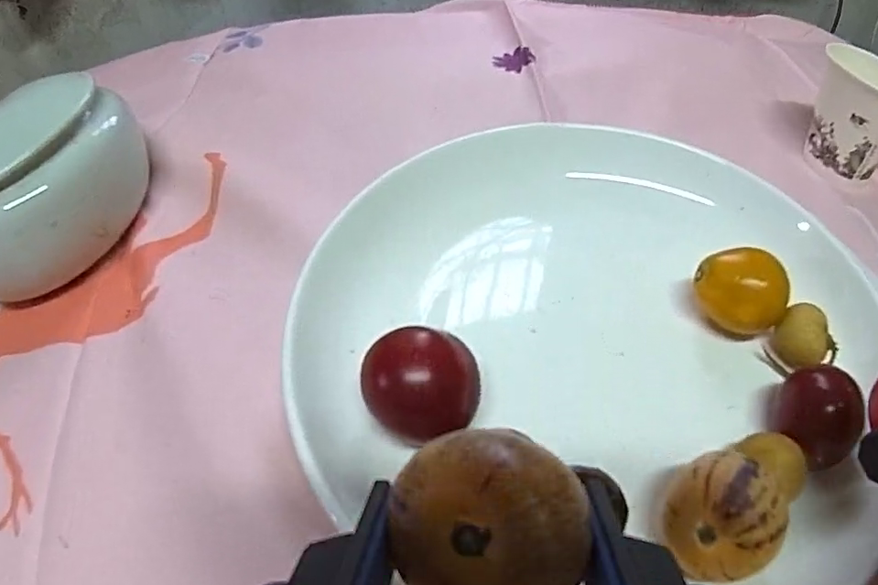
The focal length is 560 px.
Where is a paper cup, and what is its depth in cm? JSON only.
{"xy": [859, 123], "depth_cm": 27.4}
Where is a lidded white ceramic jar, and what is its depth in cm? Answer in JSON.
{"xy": [42, 200], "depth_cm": 20.3}
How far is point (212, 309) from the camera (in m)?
0.23
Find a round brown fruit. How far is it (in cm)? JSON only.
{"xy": [491, 527], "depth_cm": 9.4}
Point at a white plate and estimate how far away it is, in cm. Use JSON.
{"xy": [578, 210], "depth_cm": 26.9}
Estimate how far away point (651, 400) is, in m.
0.22
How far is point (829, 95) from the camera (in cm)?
28.3
